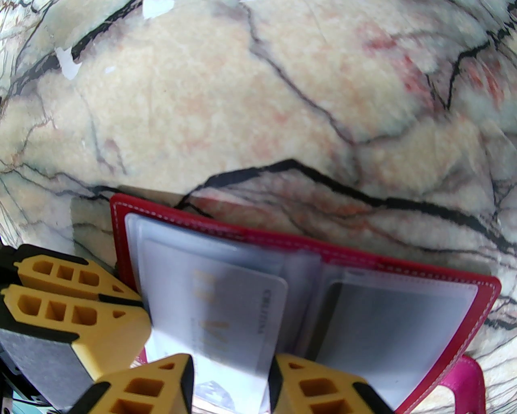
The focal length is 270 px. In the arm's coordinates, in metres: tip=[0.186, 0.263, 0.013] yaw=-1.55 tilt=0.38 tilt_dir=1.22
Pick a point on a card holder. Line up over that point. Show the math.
Card holder: pixel (121, 226)
Where the gripper would land: (239, 343)
Error right in the picture ≈ -0.052 m
Error up in the picture ≈ 0.035 m
Picture right, in the arm's axes = (cos(yaw), sin(yaw)) = (cos(-1.55), sin(-1.55)) = (0.021, -1.000)
Picture up, in the arm's axes = (-sin(yaw), cos(yaw)) = (1.000, 0.021)
Move = error right × picture right + error up × picture up = -0.052 × (0.021, -1.000) + 0.035 × (1.000, 0.021) = (0.034, 0.053) m
Target = tip + move = (0.186, 0.263) + (0.034, 0.053) = (0.220, 0.316) m
Distance to move = √(0.034² + 0.053²) = 0.063 m
Lined up before the move (within 0.02 m)? 0.063 ≥ 0.02, so no
